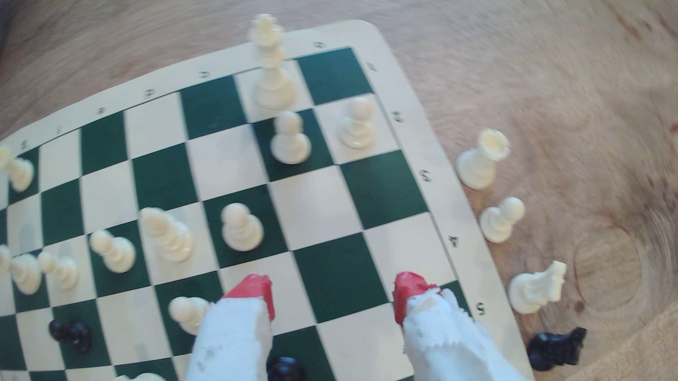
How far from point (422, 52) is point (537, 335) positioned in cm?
18.7

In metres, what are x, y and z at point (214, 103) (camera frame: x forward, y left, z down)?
(0.235, 0.082, -0.055)

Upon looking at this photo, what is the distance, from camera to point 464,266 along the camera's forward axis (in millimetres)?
215

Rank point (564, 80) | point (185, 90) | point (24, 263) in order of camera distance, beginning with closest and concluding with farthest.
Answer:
point (24, 263) < point (185, 90) < point (564, 80)

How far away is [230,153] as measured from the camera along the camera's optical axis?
224 mm

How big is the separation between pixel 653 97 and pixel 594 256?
0.191 meters

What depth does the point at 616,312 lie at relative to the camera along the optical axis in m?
0.215

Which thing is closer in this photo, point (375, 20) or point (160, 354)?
point (160, 354)

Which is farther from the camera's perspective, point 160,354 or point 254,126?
point 254,126

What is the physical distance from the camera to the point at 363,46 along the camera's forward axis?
26.1 centimetres

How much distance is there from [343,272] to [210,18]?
0.193 metres

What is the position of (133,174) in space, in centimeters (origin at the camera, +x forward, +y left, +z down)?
(21.3, 12.4, -1.4)

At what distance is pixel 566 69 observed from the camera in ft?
0.922

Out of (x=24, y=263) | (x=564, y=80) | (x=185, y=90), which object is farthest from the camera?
(x=564, y=80)

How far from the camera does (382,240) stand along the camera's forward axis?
0.216 metres

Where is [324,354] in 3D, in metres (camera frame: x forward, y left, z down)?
(0.192, 0.015, 0.072)

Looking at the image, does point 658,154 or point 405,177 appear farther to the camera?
point 658,154

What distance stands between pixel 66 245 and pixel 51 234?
1.6 cm

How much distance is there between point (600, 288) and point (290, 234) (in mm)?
184

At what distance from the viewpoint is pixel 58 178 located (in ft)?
0.675

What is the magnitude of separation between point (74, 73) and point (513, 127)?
0.305 metres

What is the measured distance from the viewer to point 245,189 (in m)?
0.218

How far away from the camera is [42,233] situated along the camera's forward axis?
0.192m
